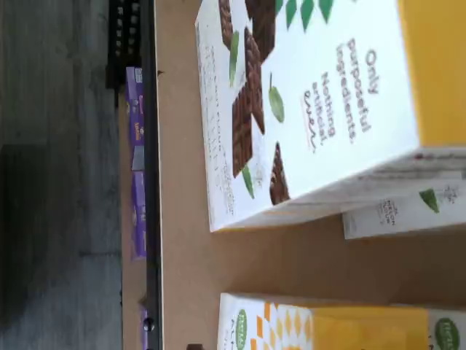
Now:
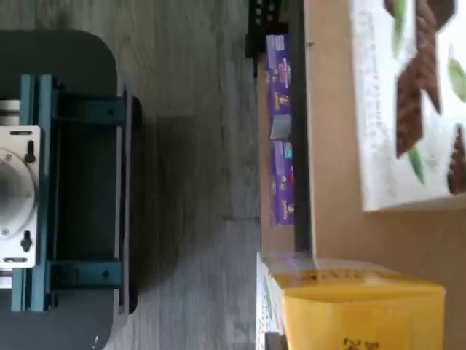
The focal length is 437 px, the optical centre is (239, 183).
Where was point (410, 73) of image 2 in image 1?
[242, 99]
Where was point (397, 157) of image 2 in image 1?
[234, 176]
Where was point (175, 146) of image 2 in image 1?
[24, 176]
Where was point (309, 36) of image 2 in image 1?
[158, 65]
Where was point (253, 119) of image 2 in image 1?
[114, 150]
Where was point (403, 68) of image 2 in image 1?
[236, 96]
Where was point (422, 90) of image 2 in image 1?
[251, 114]
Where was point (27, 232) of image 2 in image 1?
out of view
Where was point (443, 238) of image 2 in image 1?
[281, 253]
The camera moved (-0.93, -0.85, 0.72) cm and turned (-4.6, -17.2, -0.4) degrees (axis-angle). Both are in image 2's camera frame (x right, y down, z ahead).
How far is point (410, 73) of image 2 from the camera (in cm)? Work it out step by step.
Match in image 1: (242, 99)
Lens distortion: small
With the camera's turn undone = (242, 99) rotated by (4.6, 17.2, 0.4) degrees = (380, 57)
Disparity in x = 380 - 410 = -30 px
Pixels from centre = 380 - 239 = 141 px
Depth = (focal length × move right - pixels from centre × move ahead) / disparity = (437 × (-0.93) - 141 × 0.72) / (-30) = (-406.41 - 101.52) / (-30) = -507.93 / (-30) = 16.9 cm
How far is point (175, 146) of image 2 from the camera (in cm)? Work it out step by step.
Match in image 1: (24, 176)
Lens distortion: small
With the camera's turn undone = (24, 176) rotated by (4.6, 17.2, 0.4) degrees = (169, 142)
Disparity in x = 169 - 175 = -6 px, too small to triangulate
Depth by eye ≈ 101.2 cm
